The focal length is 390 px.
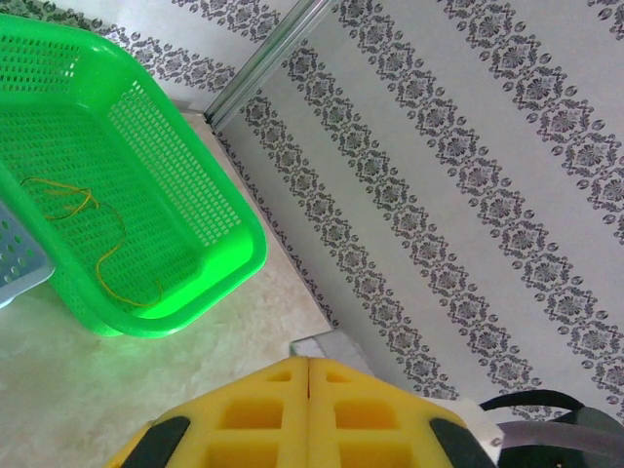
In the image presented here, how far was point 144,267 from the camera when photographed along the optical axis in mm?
470

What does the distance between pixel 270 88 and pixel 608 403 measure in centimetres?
78.7

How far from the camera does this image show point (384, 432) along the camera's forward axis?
0.198 feet

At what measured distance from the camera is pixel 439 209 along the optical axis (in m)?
0.65

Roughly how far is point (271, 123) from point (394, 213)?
31.0 cm

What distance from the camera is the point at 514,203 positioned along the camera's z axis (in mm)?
591

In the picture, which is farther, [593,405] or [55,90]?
[593,405]

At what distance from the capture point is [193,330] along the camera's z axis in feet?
1.57

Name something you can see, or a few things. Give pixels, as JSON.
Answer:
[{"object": "yellow-orange wire", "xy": [89, 197]}]

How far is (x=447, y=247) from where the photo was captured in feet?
2.14

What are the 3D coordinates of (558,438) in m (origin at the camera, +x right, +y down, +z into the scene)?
(0.080, 0.063, 0.119)

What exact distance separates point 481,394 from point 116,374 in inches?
22.97

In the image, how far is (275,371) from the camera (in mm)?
83

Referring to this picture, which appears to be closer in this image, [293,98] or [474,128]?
[474,128]

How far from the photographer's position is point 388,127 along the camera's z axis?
66.7cm

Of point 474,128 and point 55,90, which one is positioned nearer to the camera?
point 55,90

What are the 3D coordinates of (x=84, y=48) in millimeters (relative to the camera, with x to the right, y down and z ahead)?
(-279, -238, 478)

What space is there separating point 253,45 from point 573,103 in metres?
0.54
